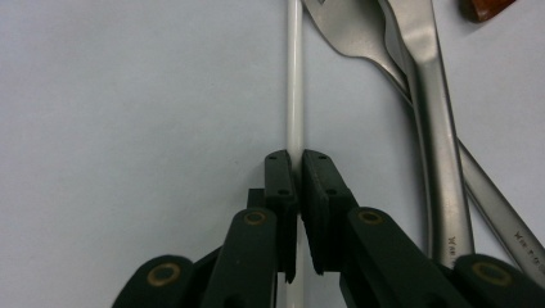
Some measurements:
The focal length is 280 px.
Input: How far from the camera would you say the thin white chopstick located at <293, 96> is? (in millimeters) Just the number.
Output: 103
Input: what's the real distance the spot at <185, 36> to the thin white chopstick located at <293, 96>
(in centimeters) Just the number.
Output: 4.4
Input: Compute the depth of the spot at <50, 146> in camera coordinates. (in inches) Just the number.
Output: 4.0
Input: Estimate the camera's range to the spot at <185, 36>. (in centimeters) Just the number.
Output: 9.9
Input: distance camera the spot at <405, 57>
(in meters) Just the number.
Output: 0.095
